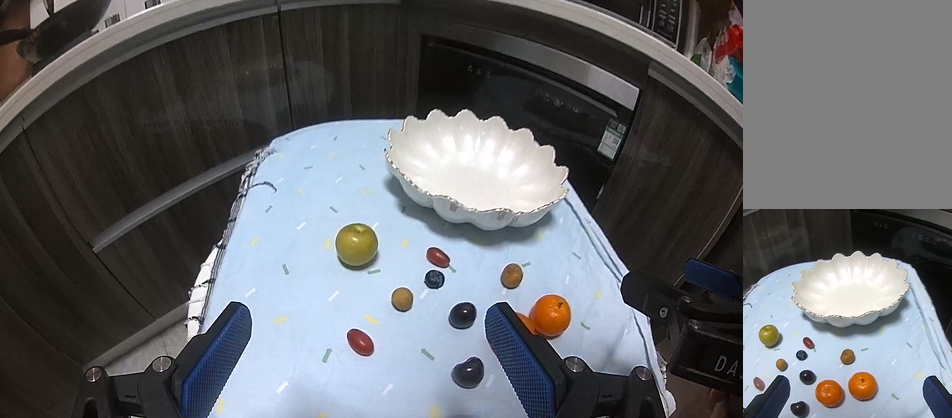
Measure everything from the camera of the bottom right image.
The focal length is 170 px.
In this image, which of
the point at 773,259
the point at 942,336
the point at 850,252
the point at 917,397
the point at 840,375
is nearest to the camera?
the point at 917,397

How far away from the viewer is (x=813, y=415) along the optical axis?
0.232m

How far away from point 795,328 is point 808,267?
293 mm

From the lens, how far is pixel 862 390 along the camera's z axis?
0.231m

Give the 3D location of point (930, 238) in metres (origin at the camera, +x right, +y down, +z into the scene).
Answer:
(0.263, -0.250, 0.456)

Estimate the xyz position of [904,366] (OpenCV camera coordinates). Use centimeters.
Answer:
(10.2, 9.6, 28.0)

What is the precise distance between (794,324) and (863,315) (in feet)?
0.616

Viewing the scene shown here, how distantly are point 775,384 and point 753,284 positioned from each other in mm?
704

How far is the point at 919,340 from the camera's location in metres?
0.316

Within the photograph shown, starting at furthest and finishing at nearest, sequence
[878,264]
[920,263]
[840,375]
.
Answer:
[920,263] → [878,264] → [840,375]

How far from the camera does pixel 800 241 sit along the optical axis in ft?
2.261

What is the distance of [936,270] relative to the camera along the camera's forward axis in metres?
0.501

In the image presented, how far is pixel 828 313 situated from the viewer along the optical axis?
397 millimetres

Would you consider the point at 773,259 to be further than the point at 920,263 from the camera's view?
Yes

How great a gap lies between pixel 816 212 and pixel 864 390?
73.0cm

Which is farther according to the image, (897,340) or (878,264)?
(878,264)

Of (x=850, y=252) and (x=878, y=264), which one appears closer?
(x=878, y=264)

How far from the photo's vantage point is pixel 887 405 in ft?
0.755

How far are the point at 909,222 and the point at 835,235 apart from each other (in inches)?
15.96

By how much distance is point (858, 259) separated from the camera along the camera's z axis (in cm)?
49.0

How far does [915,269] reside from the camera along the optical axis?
580 millimetres

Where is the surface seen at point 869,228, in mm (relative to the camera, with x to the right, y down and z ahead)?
(93, -378, 660)

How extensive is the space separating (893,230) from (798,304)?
0.463m
